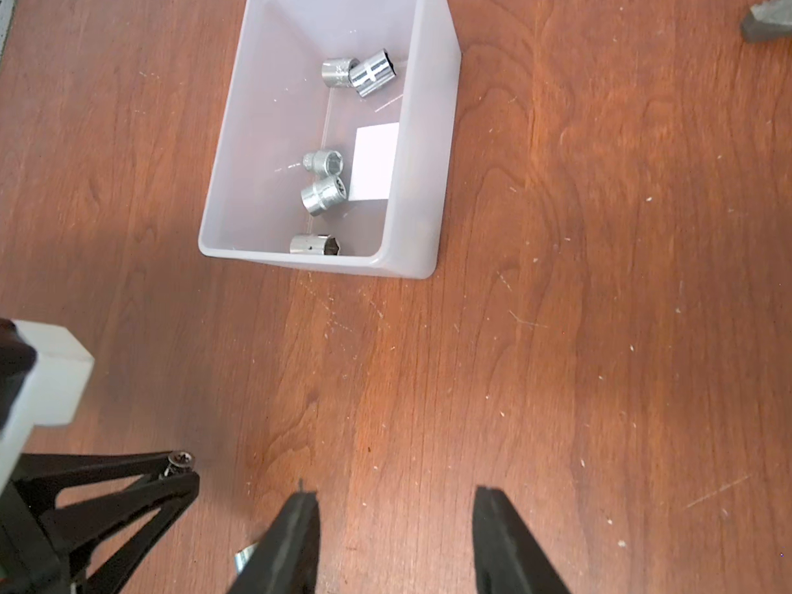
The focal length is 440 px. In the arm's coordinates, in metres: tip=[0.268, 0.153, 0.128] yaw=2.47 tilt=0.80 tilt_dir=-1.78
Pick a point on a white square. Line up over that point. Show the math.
White square: pixel (378, 137)
Going straight down, the gripper lands at: (512, 448)
Error right in the image ≈ -0.073 m
Error up in the image ≈ 0.166 m
Image right, in the arm's axes = (cos(yaw), sin(yaw)) = (cos(2.47), sin(2.47)) = (-0.783, 0.622)
Image up, in the arm's axes = (-sin(yaw), cos(yaw)) = (-0.622, -0.783)
Move = error right × image right + error up × image up = -0.073 × (-0.783, 0.622) + 0.166 × (-0.622, -0.783) = (-0.046, -0.175) m
New position = tip + move = (0.268, 0.153) + (-0.046, -0.175) = (0.222, -0.022) m
Distance to move = √((-0.046)² + (-0.175)²) = 0.181 m
Already lined up (within 0.02 m)? 0.181 ≥ 0.02, so no
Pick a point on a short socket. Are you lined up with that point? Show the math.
Short socket: pixel (322, 193)
Going straight down, the gripper lands at: (512, 448)
Error right in the image ≈ -0.105 m
Error up in the image ≈ 0.132 m
Image right, in the arm's axes = (cos(yaw), sin(yaw)) = (cos(2.47), sin(2.47)) = (-0.783, 0.622)
Image up, in the arm's axes = (-sin(yaw), cos(yaw)) = (-0.622, -0.783)
Move = error right × image right + error up × image up = -0.105 × (-0.783, 0.622) + 0.132 × (-0.622, -0.783) = (0.000, -0.169) m
New position = tip + move = (0.268, 0.153) + (0.000, -0.169) = (0.268, -0.016) m
Distance to move = √(0.000² + (-0.169)²) = 0.169 m
Lined up (within 0.02 m)? 0.169 ≥ 0.02, so no
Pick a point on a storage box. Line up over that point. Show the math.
Storage box: pixel (361, 2)
Going straight down, the gripper lands at: (512, 448)
Error right in the image ≈ -0.061 m
Error up in the image ≈ 0.217 m
Image right, in the arm's axes = (cos(yaw), sin(yaw)) = (cos(2.47), sin(2.47)) = (-0.783, 0.622)
Image up, in the arm's axes = (-sin(yaw), cos(yaw)) = (-0.622, -0.783)
Move = error right × image right + error up × image up = -0.061 × (-0.783, 0.622) + 0.217 × (-0.622, -0.783) = (-0.087, -0.208) m
New position = tip + move = (0.268, 0.153) + (-0.087, -0.208) = (0.181, -0.055) m
Distance to move = √((-0.087)² + (-0.208)²) = 0.225 m
Already lined up (within 0.02 m)? 0.225 ≥ 0.02, so no
